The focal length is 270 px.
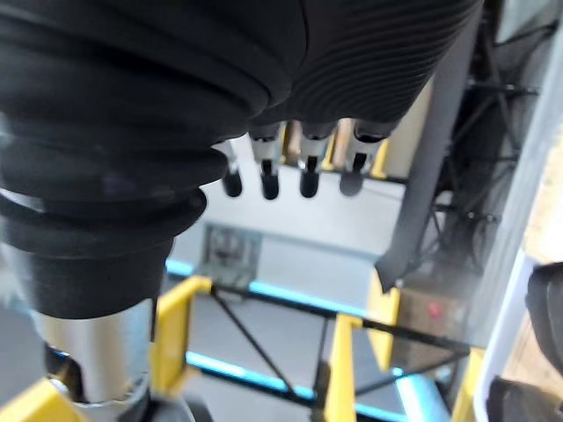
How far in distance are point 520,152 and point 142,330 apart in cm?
167.5

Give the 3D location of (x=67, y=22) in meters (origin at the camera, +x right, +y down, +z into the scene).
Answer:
(-0.028, -0.027, 0.035)

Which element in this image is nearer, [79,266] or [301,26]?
[301,26]

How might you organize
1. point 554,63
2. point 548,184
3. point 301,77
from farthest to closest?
point 554,63
point 548,184
point 301,77

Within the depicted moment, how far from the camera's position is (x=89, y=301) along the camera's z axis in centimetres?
10.8

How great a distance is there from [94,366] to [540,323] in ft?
1.326

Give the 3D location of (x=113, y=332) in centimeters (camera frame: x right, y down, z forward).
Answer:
(-7.7, 5.3, 12.7)

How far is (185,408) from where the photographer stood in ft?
0.907

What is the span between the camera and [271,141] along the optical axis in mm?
119

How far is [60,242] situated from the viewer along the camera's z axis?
0.207 ft

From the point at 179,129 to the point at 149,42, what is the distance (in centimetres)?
1.5

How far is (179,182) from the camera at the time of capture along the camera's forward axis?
0.200 ft

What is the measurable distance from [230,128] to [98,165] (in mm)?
28

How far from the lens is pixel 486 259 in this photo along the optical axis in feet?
4.453

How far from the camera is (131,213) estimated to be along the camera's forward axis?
0.225 ft

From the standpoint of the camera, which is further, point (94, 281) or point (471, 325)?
point (471, 325)

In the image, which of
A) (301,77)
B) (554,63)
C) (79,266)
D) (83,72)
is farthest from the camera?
(554,63)

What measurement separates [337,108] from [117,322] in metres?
0.130

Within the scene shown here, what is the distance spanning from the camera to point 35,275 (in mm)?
94

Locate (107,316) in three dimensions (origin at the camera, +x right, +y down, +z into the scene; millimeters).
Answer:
(-74, 42, 118)

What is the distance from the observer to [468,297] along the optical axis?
144.2cm

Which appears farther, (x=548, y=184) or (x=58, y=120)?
(x=548, y=184)

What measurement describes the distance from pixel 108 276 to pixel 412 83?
0.122 m
